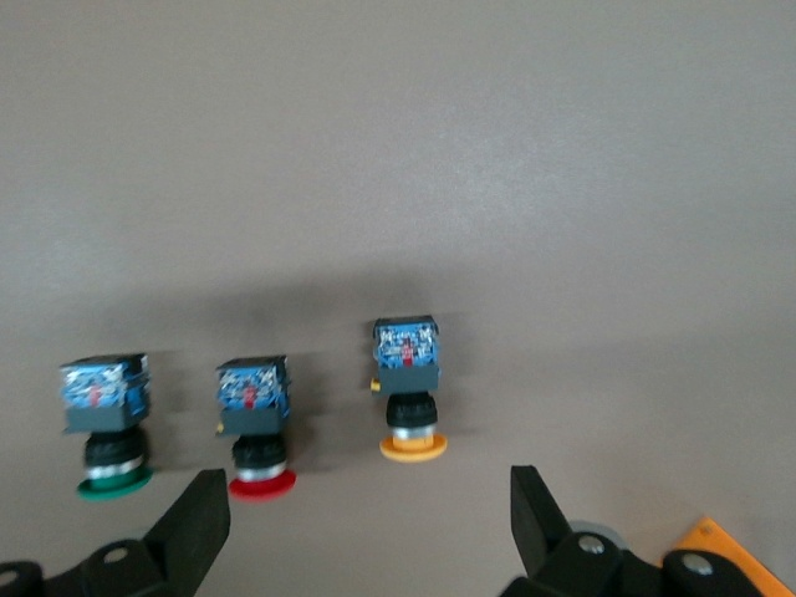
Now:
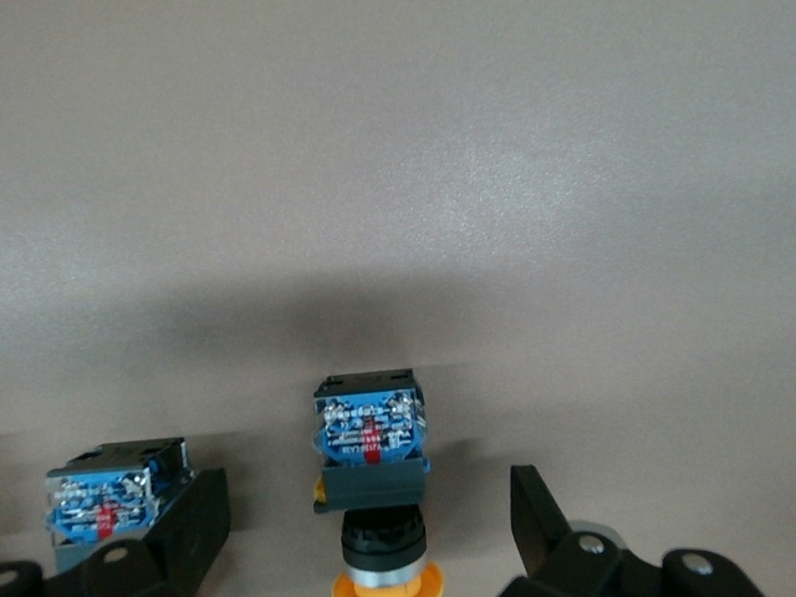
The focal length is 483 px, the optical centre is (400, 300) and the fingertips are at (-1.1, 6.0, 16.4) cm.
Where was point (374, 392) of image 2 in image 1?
[410, 324]
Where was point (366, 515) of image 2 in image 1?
[402, 397]
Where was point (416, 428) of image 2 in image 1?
[434, 346]
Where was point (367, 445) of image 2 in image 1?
[405, 355]
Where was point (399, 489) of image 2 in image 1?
[423, 382]
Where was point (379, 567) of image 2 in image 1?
[409, 426]
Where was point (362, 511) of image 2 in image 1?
[400, 395]
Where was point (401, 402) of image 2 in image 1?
[425, 331]
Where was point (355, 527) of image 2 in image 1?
[396, 404]
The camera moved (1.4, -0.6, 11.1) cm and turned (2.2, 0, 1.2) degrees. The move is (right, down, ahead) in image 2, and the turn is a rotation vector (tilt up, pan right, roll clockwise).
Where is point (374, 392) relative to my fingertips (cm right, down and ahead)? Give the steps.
Match in image 1: (410, 324)
Lens distortion: small
Corrected for the turn = (410, 324) rotated by (-2.2, 0, -1.2) degrees = (411, 342)
Disparity in y = 342 - 392 = -50 px
Pixels from centre = 342 - 300 = 42 px
Depth = (focal length * move down - pixels from centre * move ahead) / disparity = (483 * (-0.6) - 42 * 11.1) / (-50) = (-289.8 - 466.2) / (-50) = -756 / (-50) = 15.1 cm
Right of the camera = (x - centre x) * depth / focal length = (374 - 400) * 15.1 / 483 = -0.8 cm
Down from the camera = (y - centre y) * depth / focal length = (392 - 300) * 15.1 / 483 = 2.9 cm
From the fingertips = (right, down, depth) - fingertips = (-0.8, 2.9, 15.1) - (-1.1, 6.0, 16.4) = (0.3, -3.1, -1.3) cm
Is that point where the fingertips would close? no
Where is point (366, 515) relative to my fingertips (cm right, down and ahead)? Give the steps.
Match in image 1: (402, 397)
Lens distortion: small
Corrected for the turn = (402, 397) rotated by (-2.2, 0, -1.2) degrees = (404, 416)
Disparity in y = 416 - 515 = -99 px
Pixels from centre = 416 - 300 = 116 px
Depth = (focal length * move down - pixels from centre * move ahead) / disparity = (483 * (-0.6) - 116 * 11.1) / (-99) = (-289.8 - 1287.6) / (-99) = -1577.4 / (-99) = 15.9 cm
Right of the camera = (x - centre x) * depth / focal length = (366 - 400) * 15.9 / 483 = -1.1 cm
Down from the camera = (y - centre y) * depth / focal length = (515 - 300) * 15.9 / 483 = 7.1 cm
From the fingertips = (right, down, depth) - fingertips = (-1.1, 7.1, 15.9) - (-1.1, 6.0, 16.4) = (0.0, 1.1, -0.5) cm
Is that point where the fingertips would close? maybe
